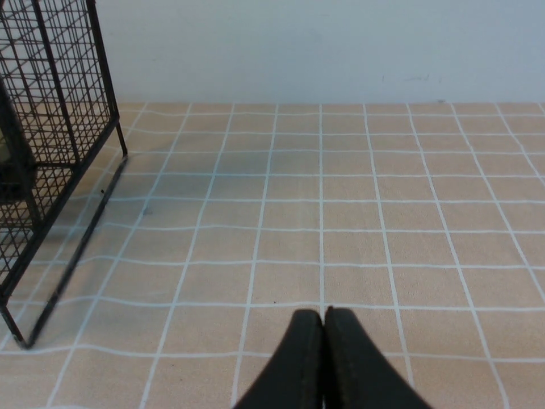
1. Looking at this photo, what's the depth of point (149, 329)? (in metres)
0.348 metres
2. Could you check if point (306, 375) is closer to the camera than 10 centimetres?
yes
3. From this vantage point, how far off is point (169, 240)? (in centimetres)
42.4 centimetres
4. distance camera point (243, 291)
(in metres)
0.370 metres
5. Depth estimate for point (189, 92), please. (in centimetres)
62.4 centimetres
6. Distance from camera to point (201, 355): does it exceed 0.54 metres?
no
